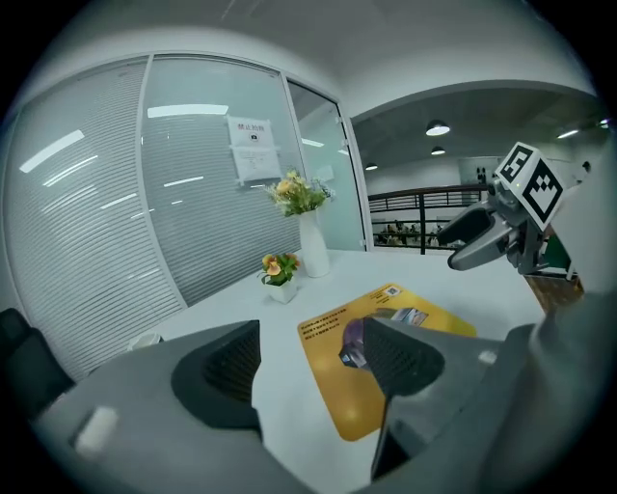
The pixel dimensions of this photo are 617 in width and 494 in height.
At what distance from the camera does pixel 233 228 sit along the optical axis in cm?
77.1

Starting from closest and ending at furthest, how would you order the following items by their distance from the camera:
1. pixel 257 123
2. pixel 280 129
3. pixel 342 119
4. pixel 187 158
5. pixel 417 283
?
1. pixel 417 283
2. pixel 187 158
3. pixel 257 123
4. pixel 280 129
5. pixel 342 119

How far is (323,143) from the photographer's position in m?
1.636

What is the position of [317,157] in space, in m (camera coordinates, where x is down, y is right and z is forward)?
(-1.230, 0.092, 1.748)

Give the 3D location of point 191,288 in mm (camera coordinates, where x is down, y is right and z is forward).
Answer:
(205, -623, 621)

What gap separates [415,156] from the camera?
3.778 meters

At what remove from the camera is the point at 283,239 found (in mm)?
1014

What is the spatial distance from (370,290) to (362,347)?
176 mm

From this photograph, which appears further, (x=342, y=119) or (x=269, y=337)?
(x=342, y=119)

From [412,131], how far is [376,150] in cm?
138.1

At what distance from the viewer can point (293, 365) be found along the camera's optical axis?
0.714 ft

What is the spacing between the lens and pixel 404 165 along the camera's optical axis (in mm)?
4086

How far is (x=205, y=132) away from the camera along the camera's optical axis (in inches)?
22.82

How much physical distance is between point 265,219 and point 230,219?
22.2 cm

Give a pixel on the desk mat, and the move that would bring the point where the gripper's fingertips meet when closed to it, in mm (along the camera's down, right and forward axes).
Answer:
[347,337], offset (116, 63, 142)

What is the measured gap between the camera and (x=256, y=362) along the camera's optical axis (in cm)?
7.6

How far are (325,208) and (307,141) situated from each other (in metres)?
0.954

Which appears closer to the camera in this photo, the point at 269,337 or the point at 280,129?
the point at 269,337
